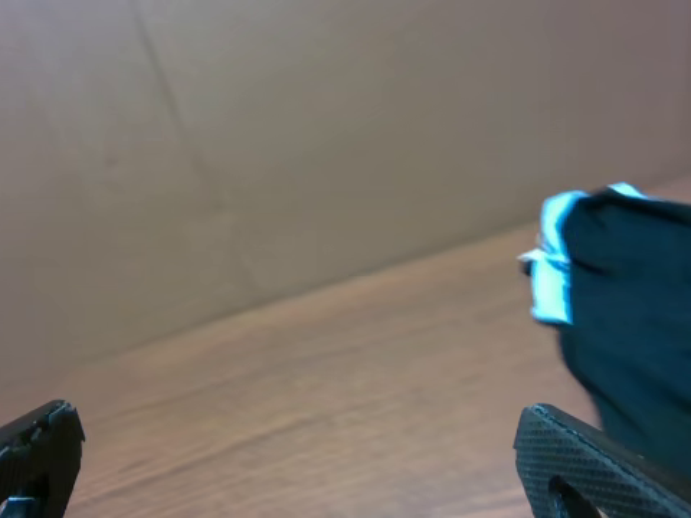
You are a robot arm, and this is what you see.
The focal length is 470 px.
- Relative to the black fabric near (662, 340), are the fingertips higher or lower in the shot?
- Lower.
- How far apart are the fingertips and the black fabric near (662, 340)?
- 33.4cm.
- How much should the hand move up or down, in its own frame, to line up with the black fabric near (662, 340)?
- Down by 11.2cm.
